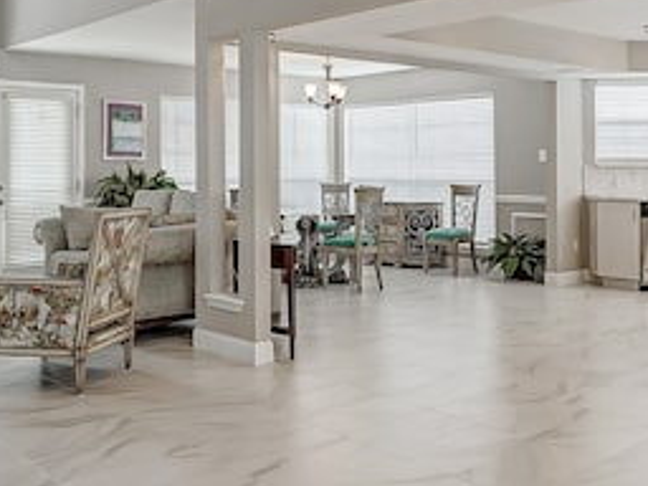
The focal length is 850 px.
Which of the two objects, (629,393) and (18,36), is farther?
(18,36)

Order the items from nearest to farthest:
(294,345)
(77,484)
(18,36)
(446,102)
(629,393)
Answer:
(77,484) → (629,393) → (294,345) → (18,36) → (446,102)

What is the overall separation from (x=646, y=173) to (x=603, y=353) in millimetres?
3863

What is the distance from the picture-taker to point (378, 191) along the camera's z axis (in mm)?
8580

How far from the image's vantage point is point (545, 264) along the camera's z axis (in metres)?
8.98

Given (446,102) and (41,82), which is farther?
(446,102)

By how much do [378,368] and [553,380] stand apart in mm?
1000

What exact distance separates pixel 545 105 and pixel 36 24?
5275 mm

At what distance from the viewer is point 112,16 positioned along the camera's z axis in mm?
6672

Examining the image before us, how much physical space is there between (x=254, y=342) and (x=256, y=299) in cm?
26

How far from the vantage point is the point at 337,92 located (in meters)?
9.38

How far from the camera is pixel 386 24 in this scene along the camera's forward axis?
192 inches

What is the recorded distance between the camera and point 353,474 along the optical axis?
3.51 m

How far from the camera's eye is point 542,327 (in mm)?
6559

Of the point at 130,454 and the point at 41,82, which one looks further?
the point at 41,82

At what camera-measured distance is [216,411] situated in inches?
171

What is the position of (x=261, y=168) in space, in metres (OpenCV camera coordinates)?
(-0.40, -0.48, 5.30)

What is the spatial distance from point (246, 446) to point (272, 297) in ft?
6.98

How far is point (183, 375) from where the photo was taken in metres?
5.04

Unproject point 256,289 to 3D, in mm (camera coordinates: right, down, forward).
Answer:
(-427, 279, 5338)

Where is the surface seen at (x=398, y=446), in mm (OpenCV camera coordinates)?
(315, 870, 3843)

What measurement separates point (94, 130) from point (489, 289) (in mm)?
4564

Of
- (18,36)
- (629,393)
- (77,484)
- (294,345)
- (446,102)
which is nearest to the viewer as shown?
(77,484)
